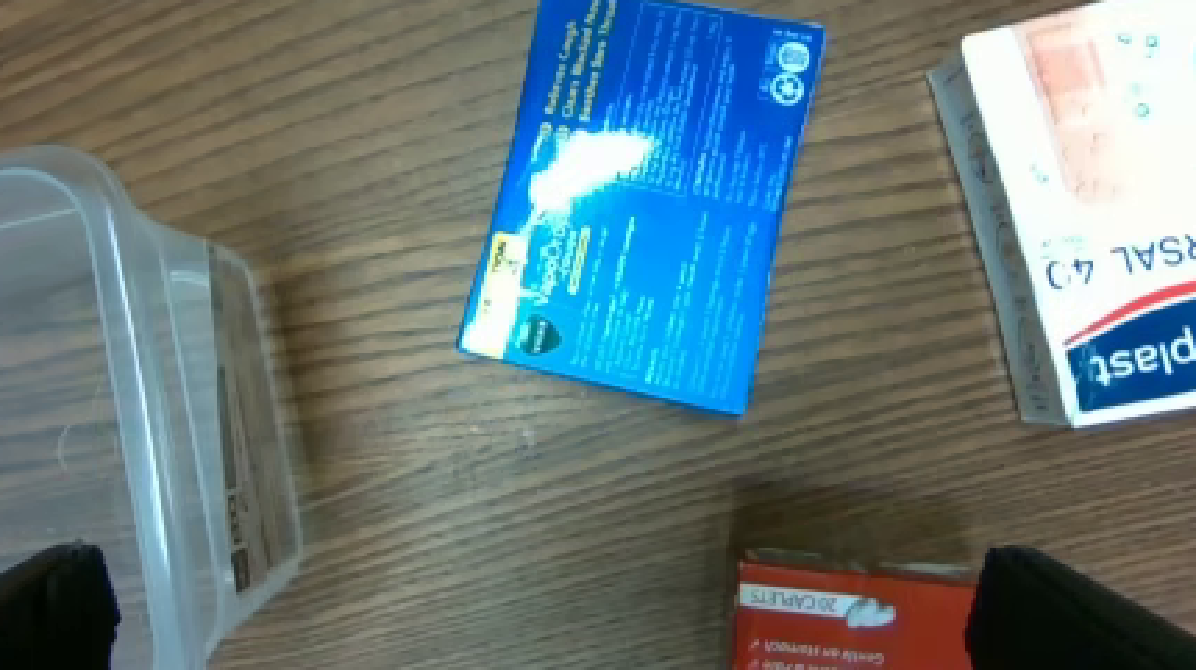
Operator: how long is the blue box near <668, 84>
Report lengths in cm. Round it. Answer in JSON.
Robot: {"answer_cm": 11}
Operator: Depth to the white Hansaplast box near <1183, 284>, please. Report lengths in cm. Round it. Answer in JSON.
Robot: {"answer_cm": 23}
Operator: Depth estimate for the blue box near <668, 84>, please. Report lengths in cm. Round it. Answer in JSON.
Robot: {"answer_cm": 25}
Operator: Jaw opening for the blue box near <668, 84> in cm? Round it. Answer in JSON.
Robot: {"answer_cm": 8}
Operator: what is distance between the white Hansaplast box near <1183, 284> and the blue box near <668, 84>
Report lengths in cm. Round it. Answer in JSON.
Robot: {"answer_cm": 14}
